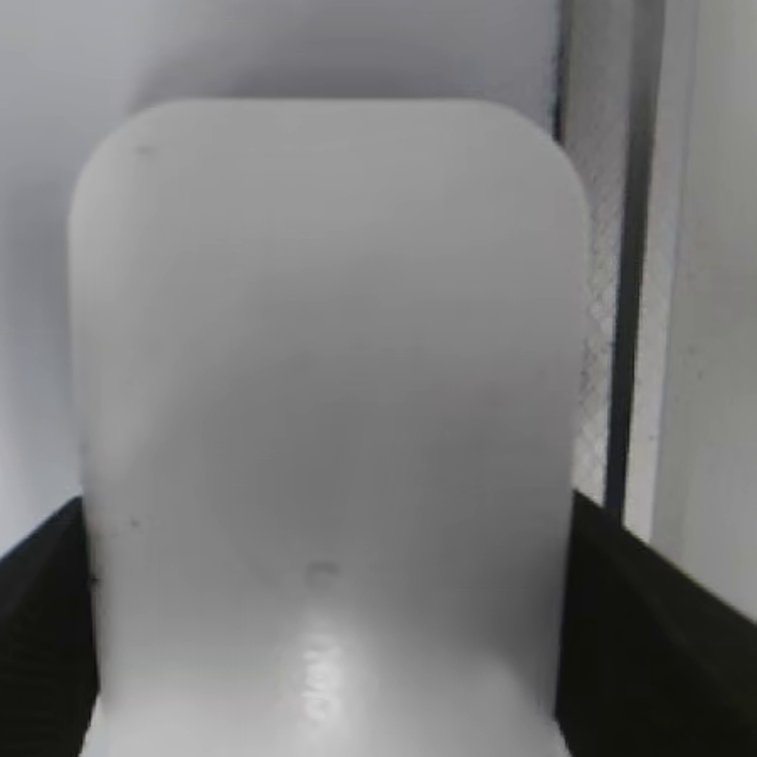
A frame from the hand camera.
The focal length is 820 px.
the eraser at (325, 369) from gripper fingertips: 3.7 cm
